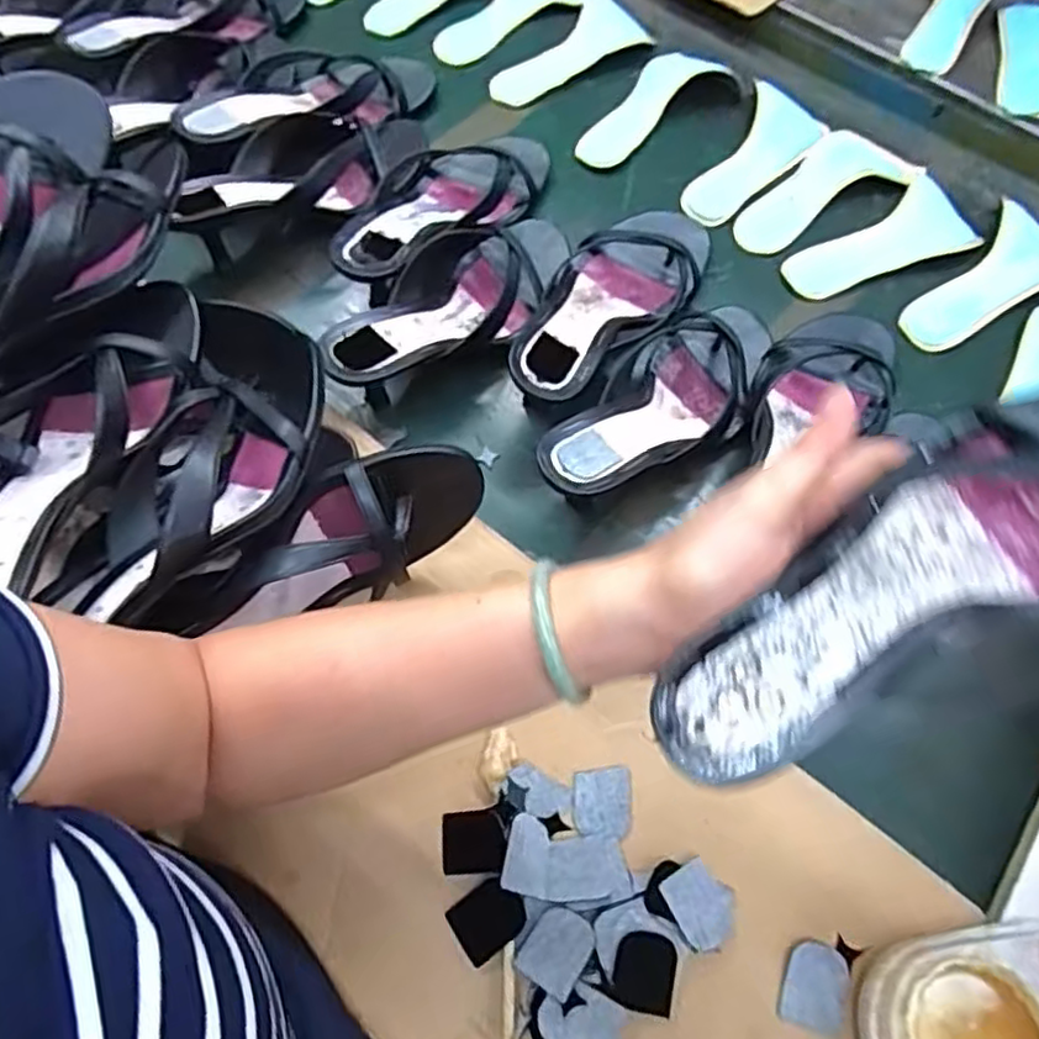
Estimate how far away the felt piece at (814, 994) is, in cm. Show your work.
Endpoints: (814, 939), (814, 1033)
Real span ≈ 4.7 cm
Span in pixels = 1033 - 939 = 94 px
Focal length ≈ 780 px
Depth = focal length * real span / span in pixels = 780 * 4.7 / 94 = 39.0 cm
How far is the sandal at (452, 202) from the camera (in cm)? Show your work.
Endpoints: (330, 251), (548, 154)
Real span ≈ 18.9 cm
Span in pixels = sqrt((548 - 330)^2 + (251 - 154)^2) = 239 px
Depth = focal length * real span / span in pixels = 780 * 18.9 / 239 = 61.7 cm
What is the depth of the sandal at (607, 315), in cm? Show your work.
Endpoints: (515, 384), (704, 229)
Real span ≈ 18.3 cm
Span in pixels = sqrt((704 - 515)^2 + (384 - 229)^2) = 244 px
Depth = focal length * real span / span in pixels = 780 * 18.3 / 244 = 58.5 cm
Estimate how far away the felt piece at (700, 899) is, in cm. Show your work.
Endpoints: (680, 865), (723, 943)
Real span ≈ 4.6 cm
Span in pixels = sqrt((723 - 680)^2 + (943 - 865)^2) = 89 px
Depth = focal length * real span / span in pixels = 780 * 4.6 / 89 = 40.3 cm
